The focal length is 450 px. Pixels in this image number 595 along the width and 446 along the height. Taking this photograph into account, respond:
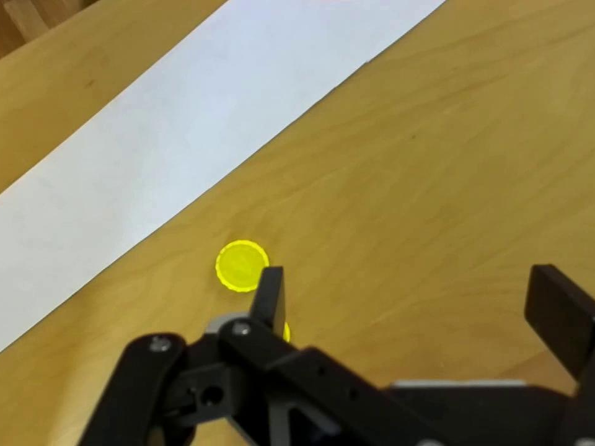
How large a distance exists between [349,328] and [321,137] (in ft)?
0.395

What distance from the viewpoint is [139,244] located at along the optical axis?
0.284 meters

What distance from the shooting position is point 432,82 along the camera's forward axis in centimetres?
26.0

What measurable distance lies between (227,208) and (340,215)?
0.225 ft

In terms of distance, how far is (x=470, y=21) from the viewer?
25.3cm

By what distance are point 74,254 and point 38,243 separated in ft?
0.073

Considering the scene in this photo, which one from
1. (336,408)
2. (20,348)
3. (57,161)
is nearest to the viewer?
(336,408)

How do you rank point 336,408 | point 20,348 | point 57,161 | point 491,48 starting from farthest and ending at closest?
1. point 20,348
2. point 57,161
3. point 491,48
4. point 336,408

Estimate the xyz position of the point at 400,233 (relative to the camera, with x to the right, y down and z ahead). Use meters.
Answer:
(0.063, 0.006, 0.276)

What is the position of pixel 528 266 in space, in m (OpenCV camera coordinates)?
(0.144, 0.027, 0.275)

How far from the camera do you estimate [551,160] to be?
26.4cm

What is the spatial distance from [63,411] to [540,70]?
364 mm

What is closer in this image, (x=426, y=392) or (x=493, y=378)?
(x=426, y=392)

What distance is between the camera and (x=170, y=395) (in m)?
0.096

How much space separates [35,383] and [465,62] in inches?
13.08

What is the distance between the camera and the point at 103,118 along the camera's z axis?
0.891 feet

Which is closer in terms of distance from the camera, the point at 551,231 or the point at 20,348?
the point at 551,231

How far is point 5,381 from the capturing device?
11.96 inches

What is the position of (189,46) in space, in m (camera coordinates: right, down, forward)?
(-0.061, -0.100, 0.262)

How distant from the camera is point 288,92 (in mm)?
264

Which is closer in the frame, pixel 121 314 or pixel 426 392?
pixel 426 392

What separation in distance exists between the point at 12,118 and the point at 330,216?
0.635ft

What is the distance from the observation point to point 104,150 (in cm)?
27.5
